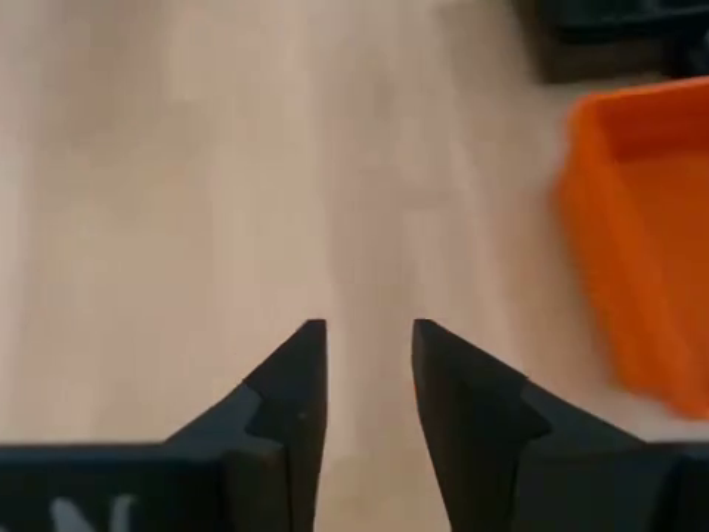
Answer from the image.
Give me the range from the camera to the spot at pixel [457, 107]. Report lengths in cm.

33.4cm

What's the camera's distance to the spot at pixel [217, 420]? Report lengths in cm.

6.2cm

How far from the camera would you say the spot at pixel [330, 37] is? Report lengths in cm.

35.4cm

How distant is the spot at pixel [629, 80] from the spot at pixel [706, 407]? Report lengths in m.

0.226m

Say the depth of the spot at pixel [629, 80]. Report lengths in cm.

33.1cm

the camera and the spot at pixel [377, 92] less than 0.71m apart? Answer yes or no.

yes

